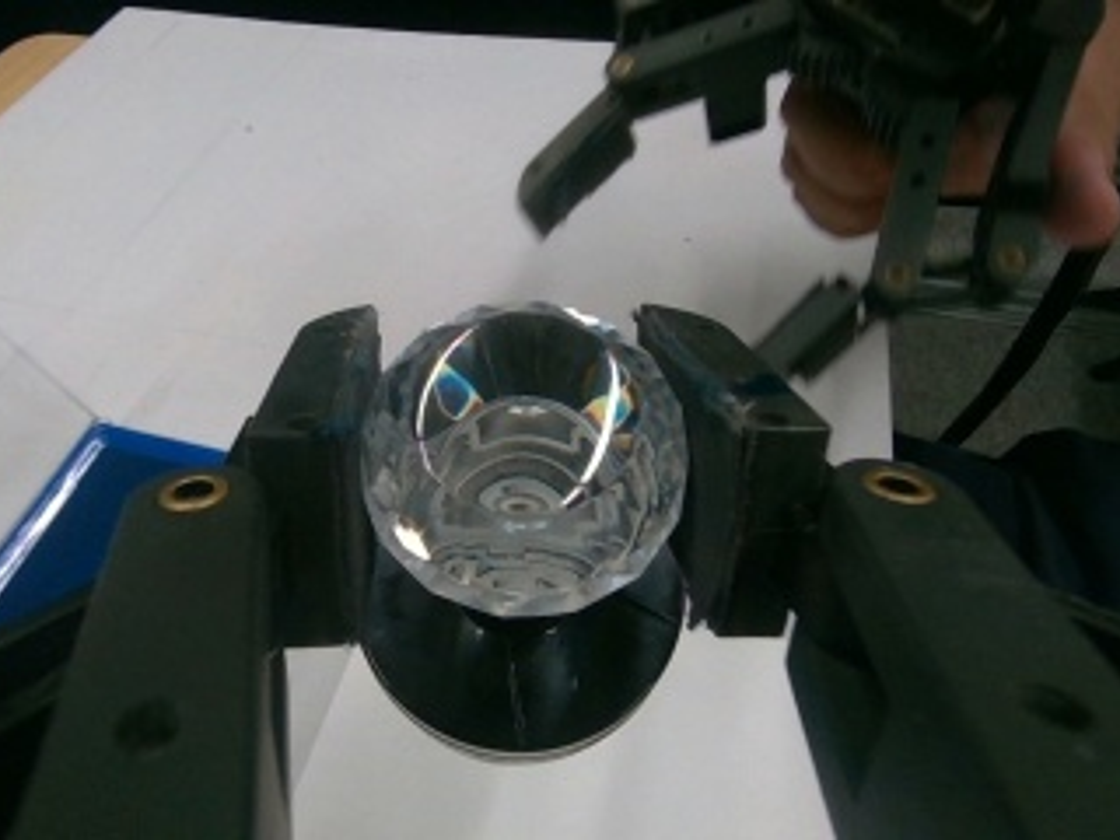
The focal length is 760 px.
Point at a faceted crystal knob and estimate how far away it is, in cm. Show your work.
Pixel: (523, 453)
Edge pixels: (525, 306), (525, 614)
Span in pixels = 614 - 306 = 308 px
Real span ≈ 3.8 cm
Depth = focal length * real span / span in pixels = 760 * 3.8 / 308 = 9.4 cm
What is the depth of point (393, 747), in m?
0.214
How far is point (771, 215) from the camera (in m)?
0.348
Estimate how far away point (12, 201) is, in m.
0.400
